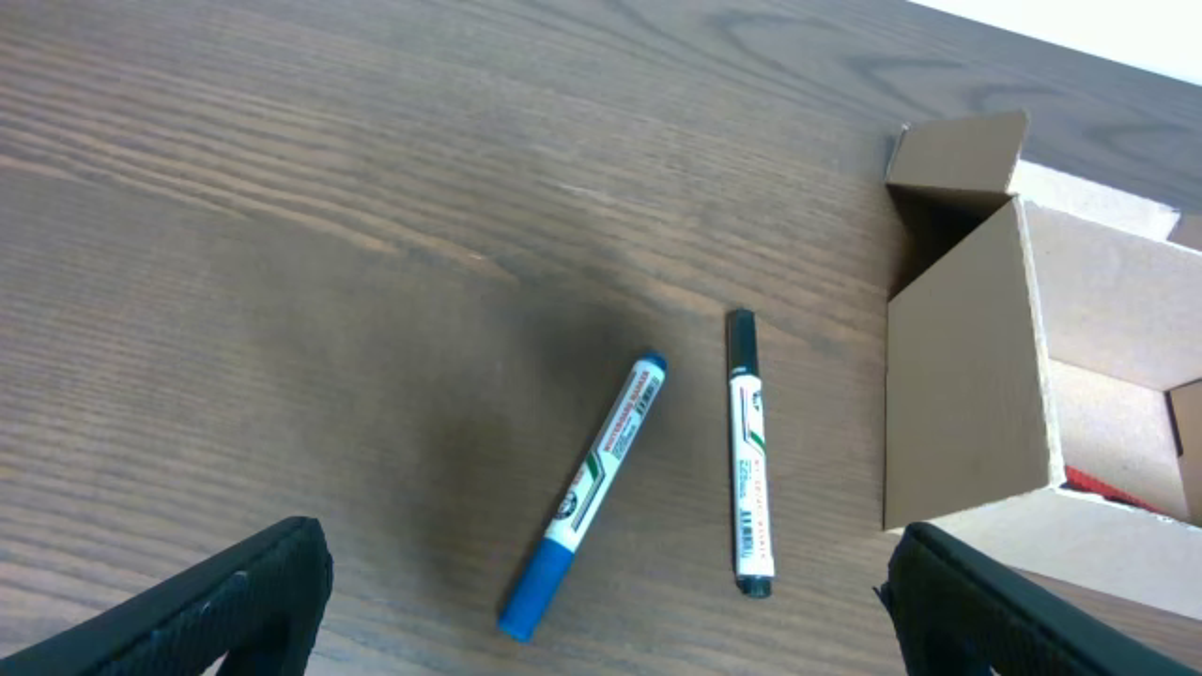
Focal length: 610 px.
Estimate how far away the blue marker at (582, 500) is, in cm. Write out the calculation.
True span ~ 13.8 cm
Opposite edges: (511, 636), (660, 356)
Span in the image = sqrt((660 - 511)**2 + (636 - 356)**2) = 317 px
Distance from the camera = focal length * true span / span in the image = 610 * 13.8 / 317 = 26.6 cm
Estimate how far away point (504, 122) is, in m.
0.365
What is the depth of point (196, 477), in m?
0.250
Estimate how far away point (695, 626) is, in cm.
26.0
